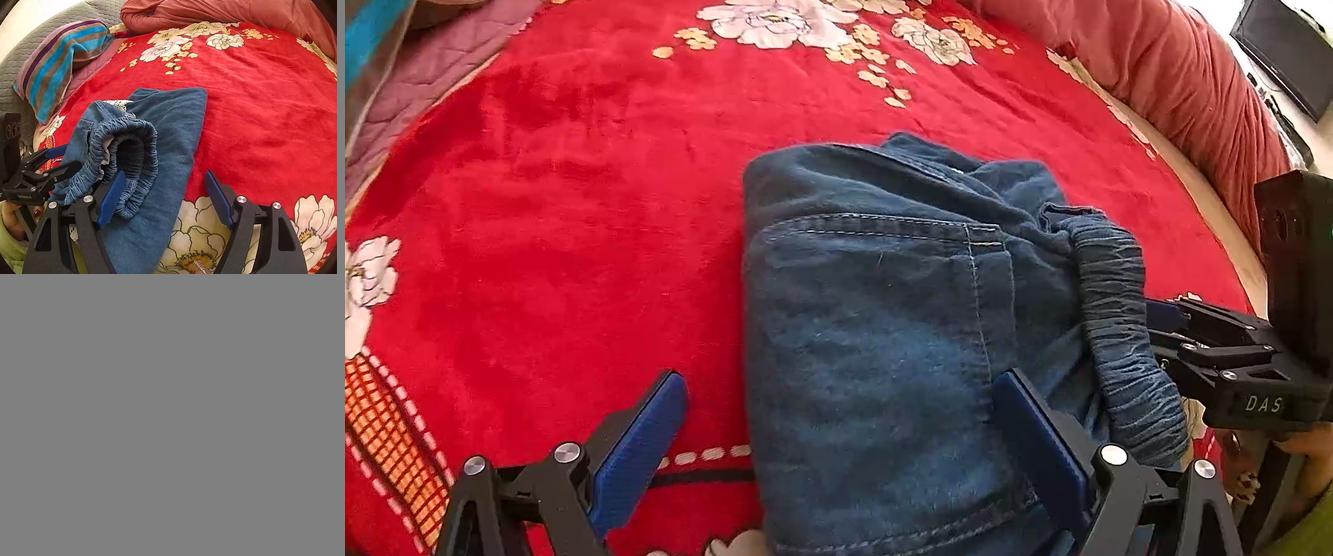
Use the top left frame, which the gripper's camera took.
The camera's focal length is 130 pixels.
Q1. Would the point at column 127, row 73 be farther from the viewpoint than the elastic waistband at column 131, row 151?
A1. yes

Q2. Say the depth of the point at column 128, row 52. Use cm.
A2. About 43.3 centimetres from the camera.

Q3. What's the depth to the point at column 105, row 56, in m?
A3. About 0.507 metres from the camera.

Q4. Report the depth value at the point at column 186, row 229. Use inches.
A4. I'd estimate 3.5 inches.

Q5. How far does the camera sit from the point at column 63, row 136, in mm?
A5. The point at column 63, row 136 sits about 260 millimetres away.

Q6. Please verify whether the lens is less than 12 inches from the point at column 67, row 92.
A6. no

